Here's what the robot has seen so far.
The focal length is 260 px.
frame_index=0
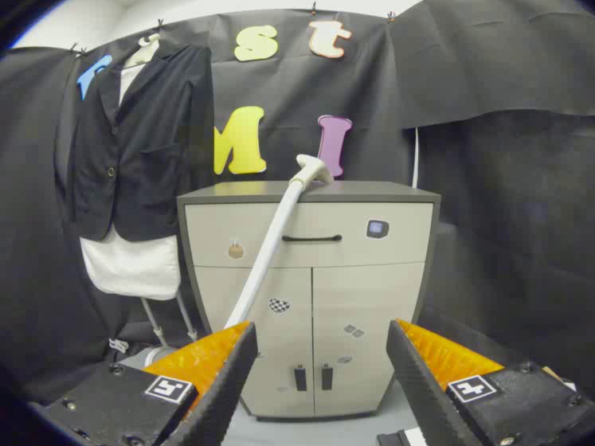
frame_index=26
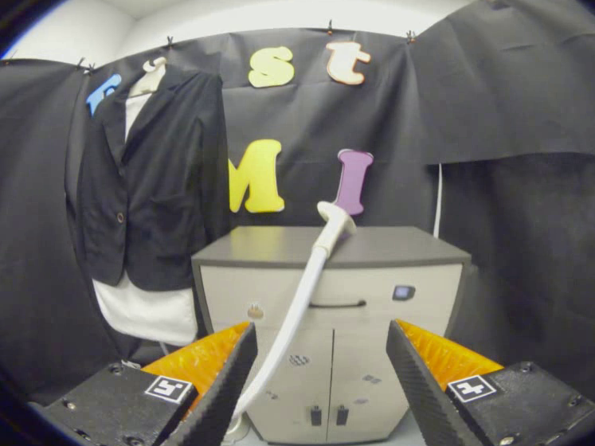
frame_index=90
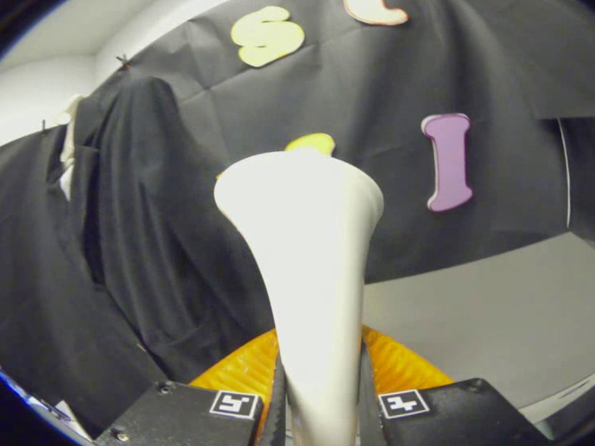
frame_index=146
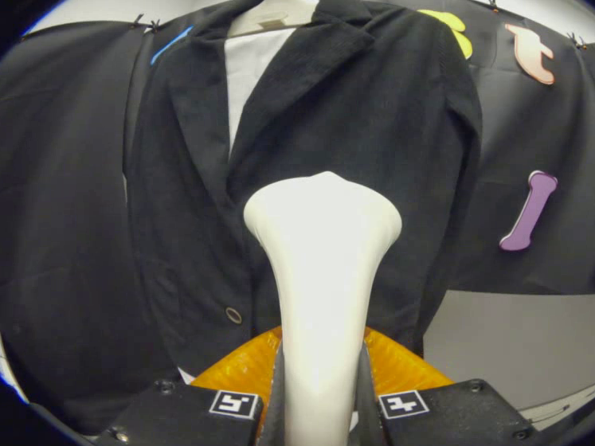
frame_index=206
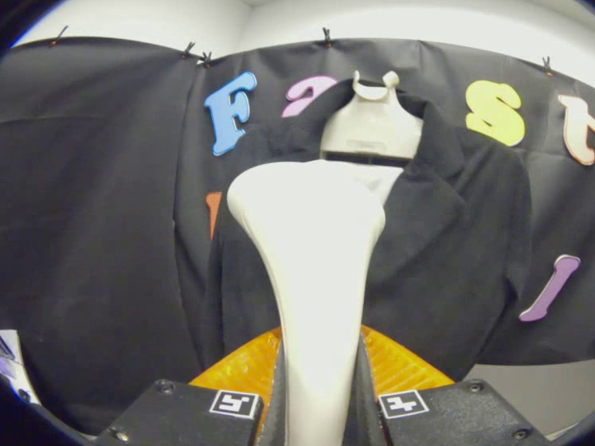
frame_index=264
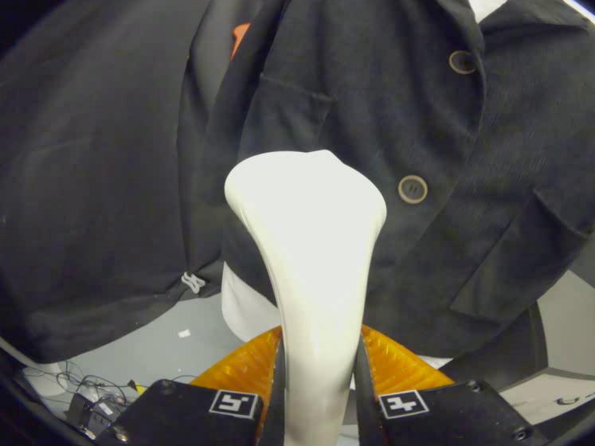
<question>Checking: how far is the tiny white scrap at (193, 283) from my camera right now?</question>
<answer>49.6 inches</answer>
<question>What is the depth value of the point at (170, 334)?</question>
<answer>41.4 inches</answer>
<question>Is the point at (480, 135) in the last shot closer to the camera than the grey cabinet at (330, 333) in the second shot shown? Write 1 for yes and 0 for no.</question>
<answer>1</answer>
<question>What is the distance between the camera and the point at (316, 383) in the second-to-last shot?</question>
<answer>3.6 inches</answer>
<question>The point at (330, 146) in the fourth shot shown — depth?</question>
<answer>7.9 inches</answer>
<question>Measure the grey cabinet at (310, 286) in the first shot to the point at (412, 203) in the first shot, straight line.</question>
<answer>11.0 inches</answer>
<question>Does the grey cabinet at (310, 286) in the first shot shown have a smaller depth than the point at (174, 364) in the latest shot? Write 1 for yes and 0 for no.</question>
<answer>1</answer>
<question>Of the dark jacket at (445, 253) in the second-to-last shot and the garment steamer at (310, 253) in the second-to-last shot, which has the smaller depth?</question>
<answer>The garment steamer</answer>
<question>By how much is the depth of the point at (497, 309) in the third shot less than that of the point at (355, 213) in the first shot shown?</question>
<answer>8.7 inches</answer>
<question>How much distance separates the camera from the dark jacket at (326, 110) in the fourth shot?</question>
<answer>7.7 inches</answer>
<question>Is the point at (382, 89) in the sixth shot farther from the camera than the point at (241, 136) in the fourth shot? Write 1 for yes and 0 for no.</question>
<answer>0</answer>
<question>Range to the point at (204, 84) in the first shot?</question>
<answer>21.9 inches</answer>
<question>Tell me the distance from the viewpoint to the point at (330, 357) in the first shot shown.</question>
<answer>23.5 inches</answer>
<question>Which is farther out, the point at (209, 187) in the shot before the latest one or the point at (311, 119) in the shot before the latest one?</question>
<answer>The point at (209, 187) in the shot before the latest one</answer>
